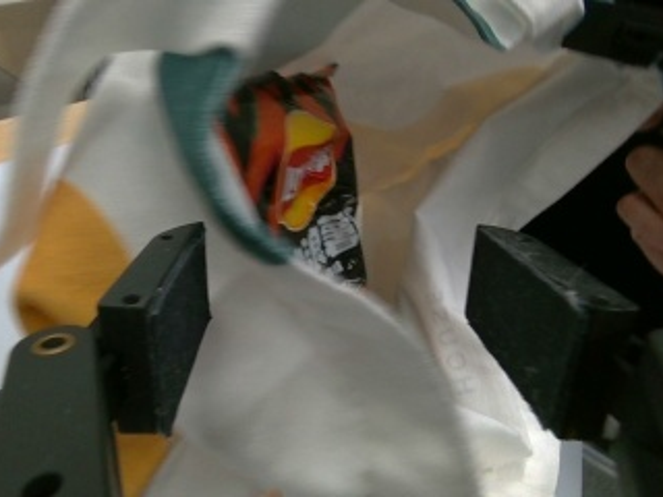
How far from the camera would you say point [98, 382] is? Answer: 0.060 meters.
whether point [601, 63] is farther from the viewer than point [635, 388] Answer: Yes.
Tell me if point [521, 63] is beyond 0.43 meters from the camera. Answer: No.
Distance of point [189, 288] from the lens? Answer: 0.087 meters.
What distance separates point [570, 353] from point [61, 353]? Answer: 0.079 meters.
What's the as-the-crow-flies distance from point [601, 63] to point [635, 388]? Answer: 0.220 meters.
